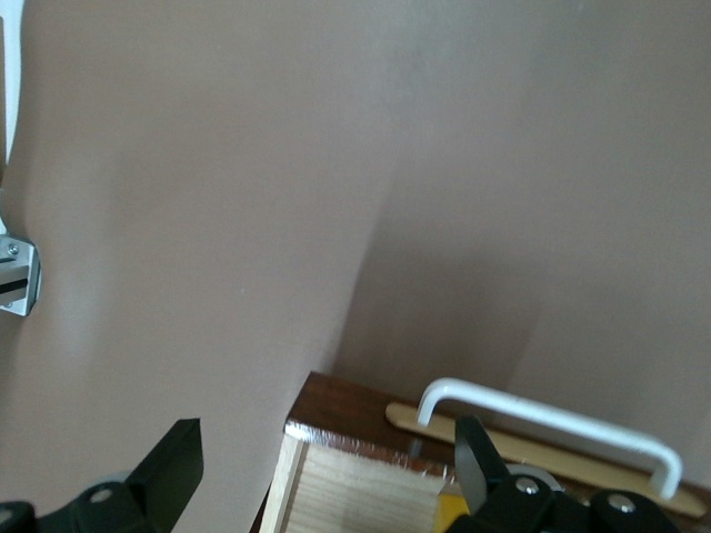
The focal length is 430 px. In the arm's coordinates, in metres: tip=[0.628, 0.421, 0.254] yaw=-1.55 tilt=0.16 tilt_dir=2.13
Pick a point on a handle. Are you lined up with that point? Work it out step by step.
Handle: pixel (664, 480)
Where the gripper would land: (379, 279)
Offset right in the image ≈ 0.190 m
Offset up in the image ≈ -0.095 m
Image right, in the arm's axes = (cos(yaw), sin(yaw)) = (cos(-1.55), sin(-1.55)) = (0.021, -1.000)
Image up, in the arm's axes = (-sin(yaw), cos(yaw)) = (1.000, 0.021)
Move = offset right · image right + offset up · image up = 0.190 · (0.021, -1.000) + (-0.095) · (1.000, 0.021) = (-0.091, -0.192) m
Target = tip + move = (0.628, 0.421) + (-0.091, -0.192) = (0.537, 0.229) m
Length of the move = √((-0.091)² + (-0.192)²) = 0.212 m
Lined up (within 0.02 m)? 0.212 ≥ 0.02, so no
